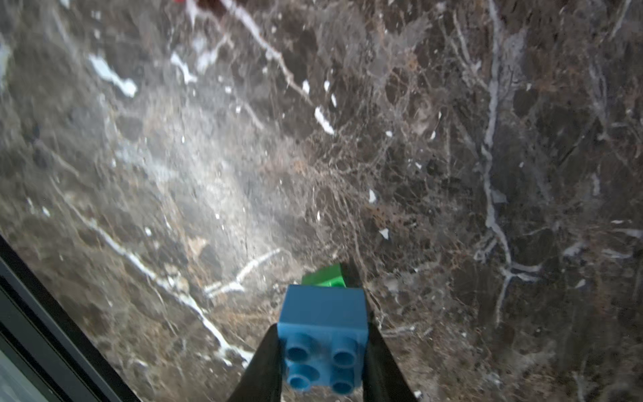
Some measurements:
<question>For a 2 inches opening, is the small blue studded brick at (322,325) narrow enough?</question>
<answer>yep</answer>
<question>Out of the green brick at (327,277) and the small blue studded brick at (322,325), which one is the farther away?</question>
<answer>The green brick.</answer>
